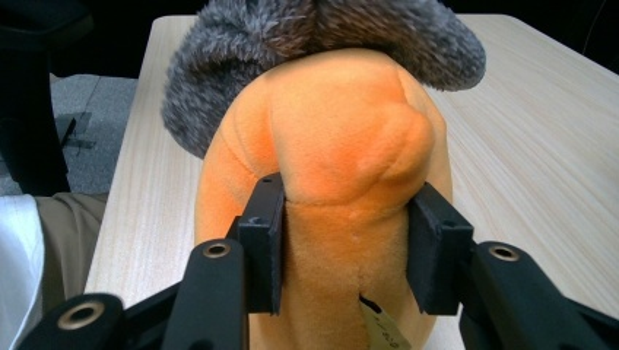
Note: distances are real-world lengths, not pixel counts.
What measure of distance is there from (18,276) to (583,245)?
1.378 feet

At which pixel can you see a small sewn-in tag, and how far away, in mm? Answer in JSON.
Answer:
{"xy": [383, 328], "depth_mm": 82}

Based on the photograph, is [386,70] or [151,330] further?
[386,70]

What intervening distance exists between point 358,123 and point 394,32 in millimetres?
31

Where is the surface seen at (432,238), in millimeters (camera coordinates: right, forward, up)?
(29, 75, -15)

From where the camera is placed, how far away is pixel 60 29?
29.5 centimetres

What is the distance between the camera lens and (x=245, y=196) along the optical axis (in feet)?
0.339

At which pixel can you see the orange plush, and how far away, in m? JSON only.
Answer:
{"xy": [336, 168], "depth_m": 0.080}

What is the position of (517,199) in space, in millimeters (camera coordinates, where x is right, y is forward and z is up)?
(165, 249, -19)

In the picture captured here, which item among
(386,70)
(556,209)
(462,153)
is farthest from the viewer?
(462,153)

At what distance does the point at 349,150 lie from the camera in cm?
8.0

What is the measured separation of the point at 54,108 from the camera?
52.55 inches

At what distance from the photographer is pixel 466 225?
2.90 inches

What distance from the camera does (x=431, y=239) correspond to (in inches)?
2.98

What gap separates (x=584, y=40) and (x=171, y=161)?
5.412ft

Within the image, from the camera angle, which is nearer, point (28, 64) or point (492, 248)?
point (492, 248)

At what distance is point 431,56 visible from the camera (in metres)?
0.094

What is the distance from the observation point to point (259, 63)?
4.86 inches

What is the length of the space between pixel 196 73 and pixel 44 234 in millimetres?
252
